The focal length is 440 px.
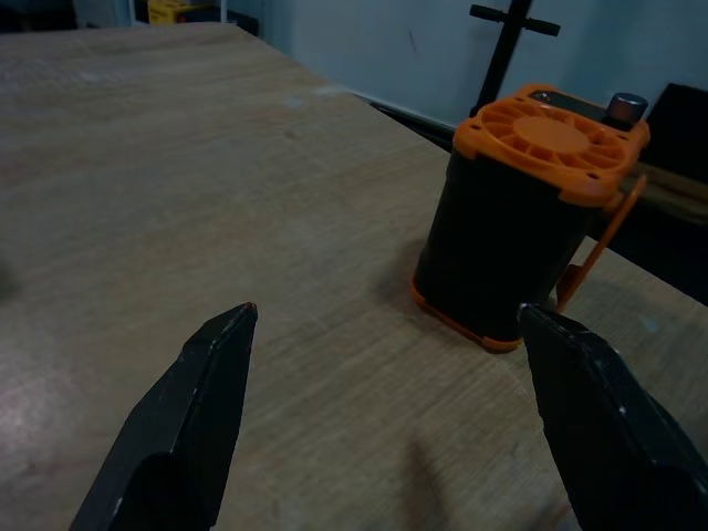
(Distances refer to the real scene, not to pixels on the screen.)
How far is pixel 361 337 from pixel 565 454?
0.347ft

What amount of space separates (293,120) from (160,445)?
28.8cm

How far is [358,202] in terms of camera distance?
25.2cm

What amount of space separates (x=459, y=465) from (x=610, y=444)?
8.7 centimetres

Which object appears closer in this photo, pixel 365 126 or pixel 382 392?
pixel 382 392

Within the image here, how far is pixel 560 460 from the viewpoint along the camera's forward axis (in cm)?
8.4

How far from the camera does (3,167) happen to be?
23.3 cm

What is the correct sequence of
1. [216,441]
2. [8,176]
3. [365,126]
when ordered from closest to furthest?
[216,441] → [8,176] → [365,126]

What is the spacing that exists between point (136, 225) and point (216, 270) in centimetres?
5.2

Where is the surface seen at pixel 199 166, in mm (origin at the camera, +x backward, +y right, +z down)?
(-259, -91, -59)

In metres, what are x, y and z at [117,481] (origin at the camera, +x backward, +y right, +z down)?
(-0.063, -0.034, 0.031)

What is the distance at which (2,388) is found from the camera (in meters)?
0.14

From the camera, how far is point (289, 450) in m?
0.14

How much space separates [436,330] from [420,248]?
54mm

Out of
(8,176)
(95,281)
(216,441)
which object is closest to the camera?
(216,441)

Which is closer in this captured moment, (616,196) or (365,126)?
(616,196)

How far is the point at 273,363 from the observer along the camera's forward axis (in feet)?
0.54

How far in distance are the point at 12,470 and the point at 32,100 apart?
26.3cm

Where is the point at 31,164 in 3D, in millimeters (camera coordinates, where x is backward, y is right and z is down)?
(-238, -177, -56)

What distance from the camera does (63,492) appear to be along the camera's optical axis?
0.12m

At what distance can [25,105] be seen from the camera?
0.932ft

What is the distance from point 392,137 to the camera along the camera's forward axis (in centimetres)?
31.8

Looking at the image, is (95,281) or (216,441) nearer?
(216,441)
